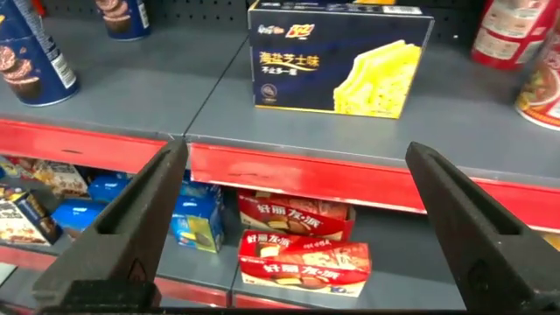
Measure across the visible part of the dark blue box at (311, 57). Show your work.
True span: about 17.0 cm
Edges: (251, 54), (418, 63)
Apparent span = sqrt((418 - 251)^2 + (63 - 54)^2) = 167 px
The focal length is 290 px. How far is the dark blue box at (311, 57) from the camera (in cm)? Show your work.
Distance from the camera = focal length * true span / apparent span = 290 * 17.0 / 167 = 29.5 cm
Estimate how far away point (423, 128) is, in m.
0.312
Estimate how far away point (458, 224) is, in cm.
8.9
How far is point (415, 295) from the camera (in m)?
0.598
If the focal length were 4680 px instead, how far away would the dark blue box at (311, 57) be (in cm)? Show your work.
Distance from the camera = focal length * true span / apparent span = 4680 * 17.0 / 167 = 476.4 cm
